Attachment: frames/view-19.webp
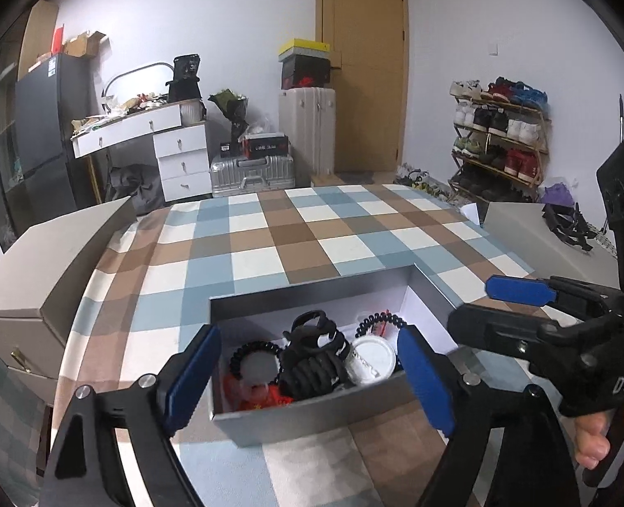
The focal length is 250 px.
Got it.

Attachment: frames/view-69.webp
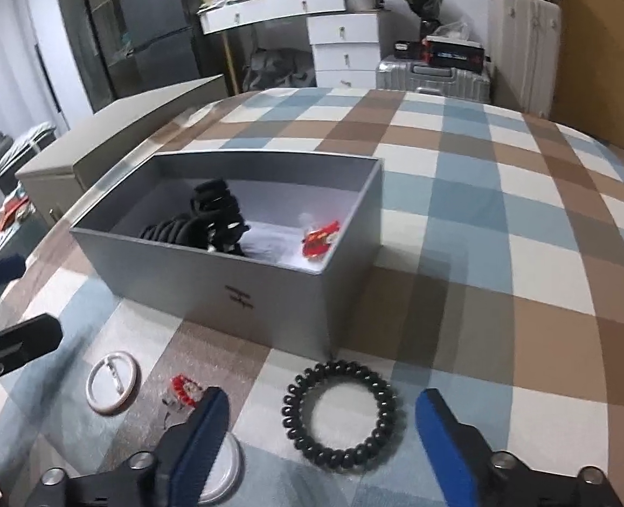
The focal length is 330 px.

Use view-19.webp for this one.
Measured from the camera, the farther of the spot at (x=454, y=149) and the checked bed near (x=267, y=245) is the spot at (x=454, y=149).
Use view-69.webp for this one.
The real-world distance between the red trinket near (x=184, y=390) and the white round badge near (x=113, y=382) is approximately 6.7 cm.
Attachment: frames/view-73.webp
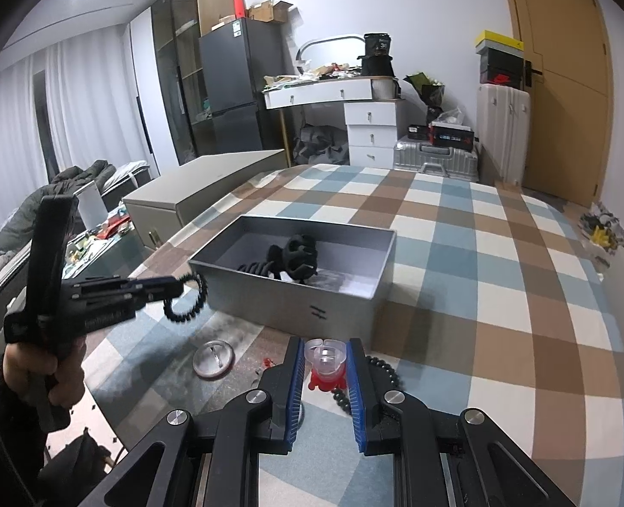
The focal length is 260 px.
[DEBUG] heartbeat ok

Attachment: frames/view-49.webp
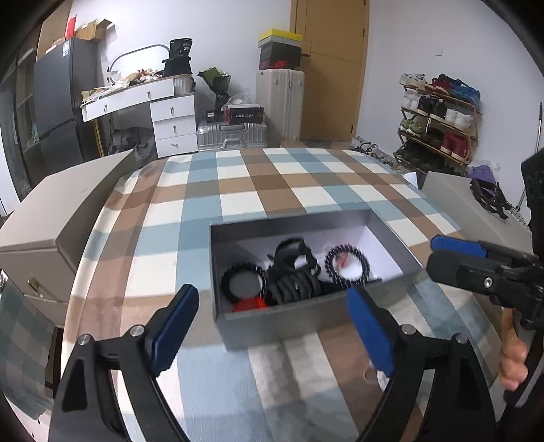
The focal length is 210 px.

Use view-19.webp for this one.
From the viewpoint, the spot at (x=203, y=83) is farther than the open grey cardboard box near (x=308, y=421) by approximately 132.9 cm.
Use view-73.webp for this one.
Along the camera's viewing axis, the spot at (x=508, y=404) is 13.7 cm out.
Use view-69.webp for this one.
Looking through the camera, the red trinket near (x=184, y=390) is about 13.9 cm away.
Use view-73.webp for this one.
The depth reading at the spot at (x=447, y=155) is 119.7 cm.
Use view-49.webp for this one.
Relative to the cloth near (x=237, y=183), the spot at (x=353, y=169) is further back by 10.2 cm.
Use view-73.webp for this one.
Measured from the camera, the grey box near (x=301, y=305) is 20.3 cm away.
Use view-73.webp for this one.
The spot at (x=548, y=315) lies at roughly 19.4 cm from the camera.
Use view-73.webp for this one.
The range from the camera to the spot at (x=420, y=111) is 166.2 cm.
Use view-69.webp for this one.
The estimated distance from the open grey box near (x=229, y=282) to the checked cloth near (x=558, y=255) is 22.7 cm.
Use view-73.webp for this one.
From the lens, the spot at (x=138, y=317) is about 27.6 cm away.
